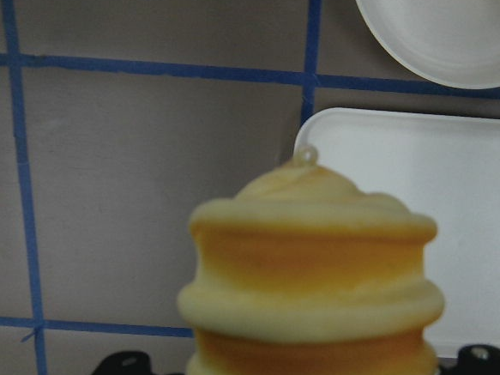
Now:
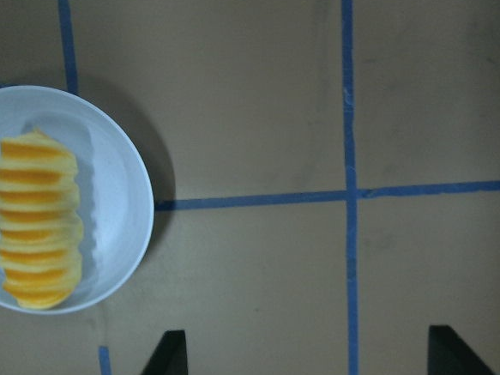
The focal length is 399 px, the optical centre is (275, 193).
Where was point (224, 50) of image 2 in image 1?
out of view
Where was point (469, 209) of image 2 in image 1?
[153, 95]
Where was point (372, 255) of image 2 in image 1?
[44, 136]
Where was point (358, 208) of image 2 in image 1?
[24, 78]
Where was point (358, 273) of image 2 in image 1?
[30, 155]
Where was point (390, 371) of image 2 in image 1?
[74, 270]
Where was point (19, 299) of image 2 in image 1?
out of view
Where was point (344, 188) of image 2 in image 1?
[4, 51]
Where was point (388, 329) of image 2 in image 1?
[69, 223]
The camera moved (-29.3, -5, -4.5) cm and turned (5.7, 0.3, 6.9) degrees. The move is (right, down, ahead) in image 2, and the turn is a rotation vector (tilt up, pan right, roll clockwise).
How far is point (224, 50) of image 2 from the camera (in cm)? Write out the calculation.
Match in image 1: out of view, so can't triangulate
Depth ≈ 34.9 cm
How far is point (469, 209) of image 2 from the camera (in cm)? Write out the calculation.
Match in image 1: (153, 95)
Lens distortion: small
Without the rotation = (153, 95) rotated by (-5.7, -0.3, -6.9) degrees = (144, 151)
Parallax in x = 144 − 469 = -325 px
Pixels from centre = 144 − 275 = -131 px
Depth = (focal length × move right − pixels from centre × move ahead) ÷ parallax = (399 × (-29.3) − (-131) × (-4.5)) ÷ (-325) = (-11690.7 − 589.5) ÷ (-325) = -12280.2 ÷ (-325) = 37.8 cm
